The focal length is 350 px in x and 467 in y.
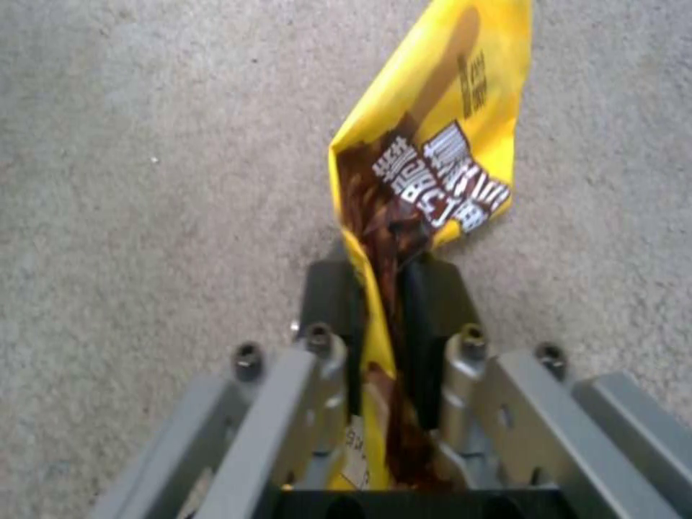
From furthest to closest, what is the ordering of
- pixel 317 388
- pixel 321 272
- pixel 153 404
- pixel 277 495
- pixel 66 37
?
pixel 66 37
pixel 153 404
pixel 321 272
pixel 317 388
pixel 277 495

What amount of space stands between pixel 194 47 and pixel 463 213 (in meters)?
0.156

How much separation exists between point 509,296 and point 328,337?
0.286ft

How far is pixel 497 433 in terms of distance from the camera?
78 mm

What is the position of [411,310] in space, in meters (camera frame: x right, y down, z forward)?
(0.020, 0.012, 0.107)

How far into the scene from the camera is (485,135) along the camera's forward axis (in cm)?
12.4

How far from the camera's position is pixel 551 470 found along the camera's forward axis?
63mm

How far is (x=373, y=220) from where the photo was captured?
0.119 meters

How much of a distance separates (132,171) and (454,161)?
0.149 metres

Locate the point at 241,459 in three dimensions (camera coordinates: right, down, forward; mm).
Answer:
(-17, 25, 58)

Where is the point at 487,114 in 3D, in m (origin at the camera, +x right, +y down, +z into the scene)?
(0.049, -0.038, 0.122)

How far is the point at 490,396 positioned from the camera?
0.264 ft

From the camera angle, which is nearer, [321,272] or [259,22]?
[321,272]

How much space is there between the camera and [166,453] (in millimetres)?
62

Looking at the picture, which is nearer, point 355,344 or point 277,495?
point 277,495

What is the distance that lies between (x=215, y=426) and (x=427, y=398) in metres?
0.058

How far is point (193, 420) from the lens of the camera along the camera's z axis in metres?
0.068

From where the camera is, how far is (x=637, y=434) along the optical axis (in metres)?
0.064

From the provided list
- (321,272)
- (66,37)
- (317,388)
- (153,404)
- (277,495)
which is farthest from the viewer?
(66,37)

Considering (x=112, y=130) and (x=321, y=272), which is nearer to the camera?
(x=321, y=272)

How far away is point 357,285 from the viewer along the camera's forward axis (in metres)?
0.110

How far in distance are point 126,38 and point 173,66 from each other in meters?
0.031
